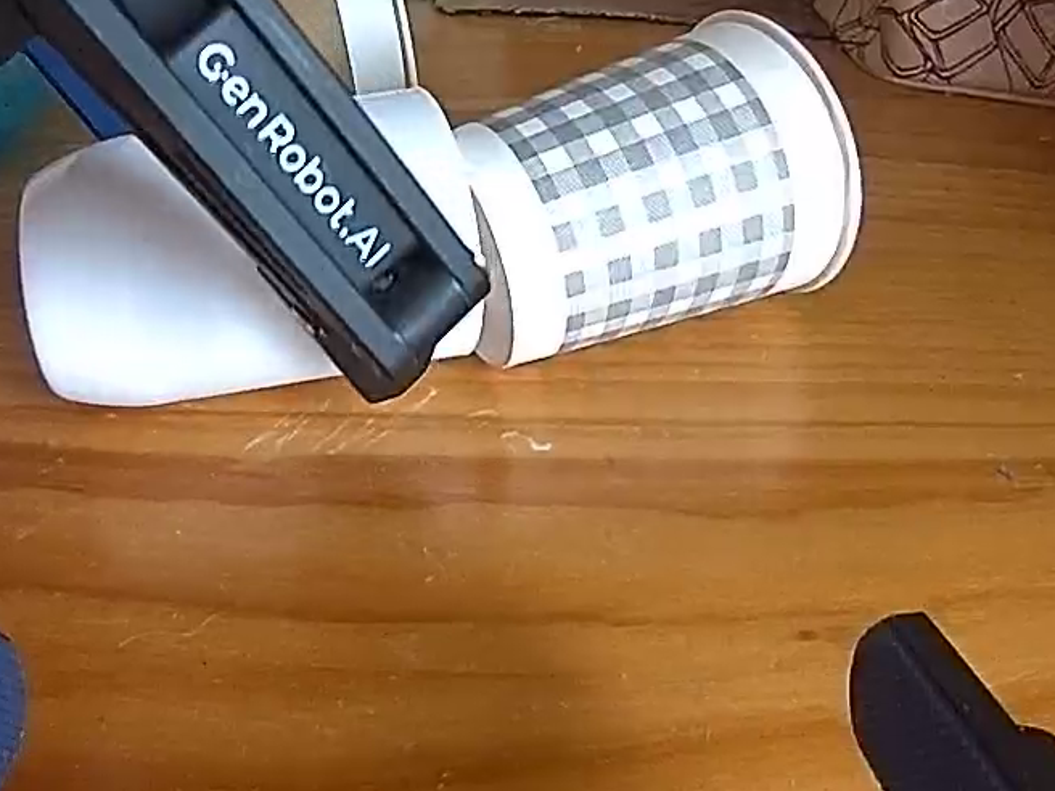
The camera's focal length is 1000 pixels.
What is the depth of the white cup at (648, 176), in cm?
21.6
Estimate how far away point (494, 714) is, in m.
0.151
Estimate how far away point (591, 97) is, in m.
0.205
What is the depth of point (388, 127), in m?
0.197
